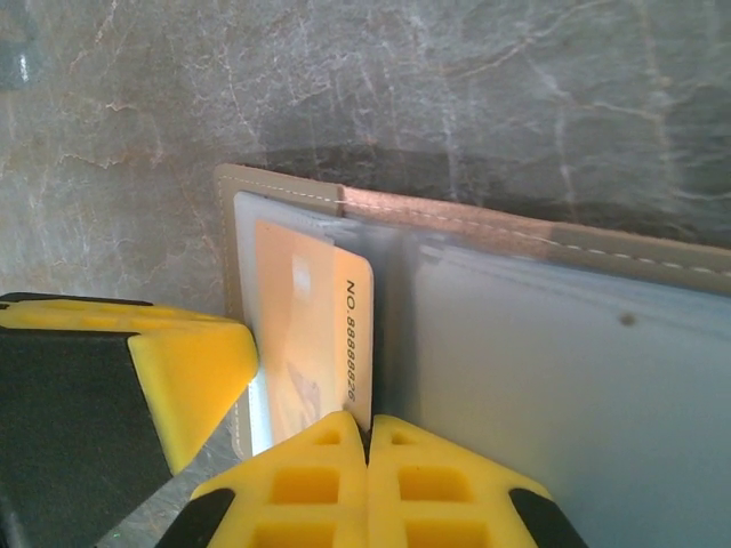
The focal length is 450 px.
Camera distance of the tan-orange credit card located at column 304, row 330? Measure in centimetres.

About 11.5 cm.

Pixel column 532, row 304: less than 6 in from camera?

yes

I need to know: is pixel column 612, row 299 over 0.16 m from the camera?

no

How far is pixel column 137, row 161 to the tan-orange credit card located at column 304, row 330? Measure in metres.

Roughly 0.105 m.

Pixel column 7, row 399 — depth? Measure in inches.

Somewhere near 3.5 in.

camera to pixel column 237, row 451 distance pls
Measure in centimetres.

That's 16.6 cm.

